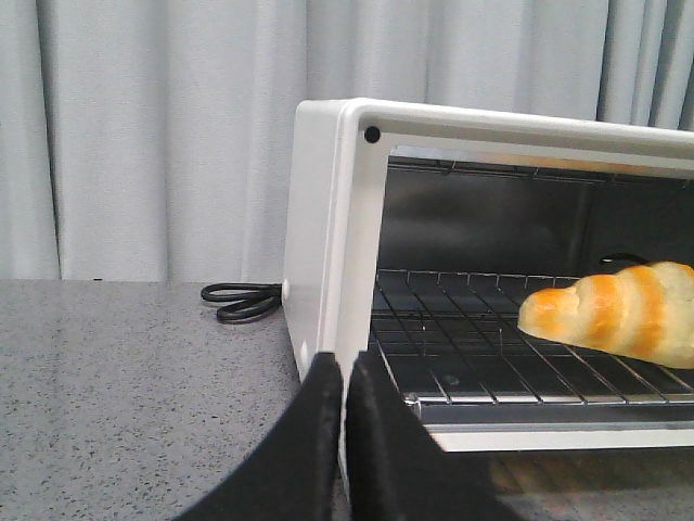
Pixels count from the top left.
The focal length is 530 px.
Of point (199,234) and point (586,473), point (586,473) is lower.
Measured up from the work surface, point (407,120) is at twenty centimetres.
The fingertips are fourteen centimetres off the work surface.
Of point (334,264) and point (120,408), point (334,264) is higher.
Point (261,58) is twenty-four centimetres above the work surface.
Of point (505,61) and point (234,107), point (234,107) is lower.
